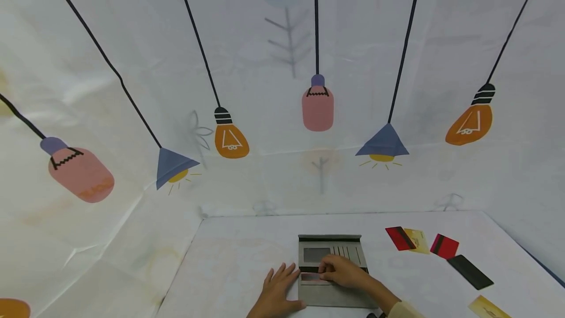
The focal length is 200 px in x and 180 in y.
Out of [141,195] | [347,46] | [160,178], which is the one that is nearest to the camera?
[347,46]

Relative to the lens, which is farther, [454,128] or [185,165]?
[185,165]

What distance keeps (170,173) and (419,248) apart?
0.769 m

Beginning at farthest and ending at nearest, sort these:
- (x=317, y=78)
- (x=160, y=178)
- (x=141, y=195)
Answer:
1. (x=160, y=178)
2. (x=141, y=195)
3. (x=317, y=78)

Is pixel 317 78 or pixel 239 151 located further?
pixel 239 151

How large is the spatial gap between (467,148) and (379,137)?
244 mm

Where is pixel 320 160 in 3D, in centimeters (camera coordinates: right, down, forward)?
(11.2, 0.2, 59.6)

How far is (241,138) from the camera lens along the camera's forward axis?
561 mm

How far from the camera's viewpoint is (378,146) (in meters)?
0.554

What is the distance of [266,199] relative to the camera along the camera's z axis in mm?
715

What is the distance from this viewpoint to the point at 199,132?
0.573 m

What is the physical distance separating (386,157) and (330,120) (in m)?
0.213

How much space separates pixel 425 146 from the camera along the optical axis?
543 mm

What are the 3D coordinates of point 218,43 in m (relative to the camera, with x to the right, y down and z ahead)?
(-0.133, -0.269, 0.419)

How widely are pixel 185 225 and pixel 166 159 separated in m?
0.278

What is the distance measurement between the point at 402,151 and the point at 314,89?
0.314 metres

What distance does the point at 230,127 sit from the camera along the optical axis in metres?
0.543

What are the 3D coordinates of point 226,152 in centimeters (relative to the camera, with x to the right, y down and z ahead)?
(-16.5, -2.5, 59.2)

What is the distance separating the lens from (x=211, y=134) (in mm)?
570

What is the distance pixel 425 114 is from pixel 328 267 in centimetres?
50.9

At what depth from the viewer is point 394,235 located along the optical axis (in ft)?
2.103

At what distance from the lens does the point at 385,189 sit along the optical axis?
0.648 m

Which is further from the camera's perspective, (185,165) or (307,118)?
(185,165)
